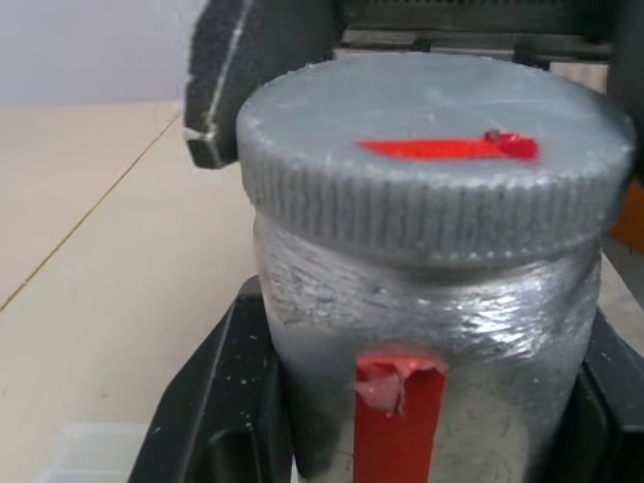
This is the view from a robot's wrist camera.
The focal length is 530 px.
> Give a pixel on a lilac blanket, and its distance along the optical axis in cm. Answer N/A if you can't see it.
N/A
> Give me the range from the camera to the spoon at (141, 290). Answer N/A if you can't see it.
N/A
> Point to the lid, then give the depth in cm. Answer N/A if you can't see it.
(437, 154), 5.3 centimeters
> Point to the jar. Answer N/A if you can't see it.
(437, 329)
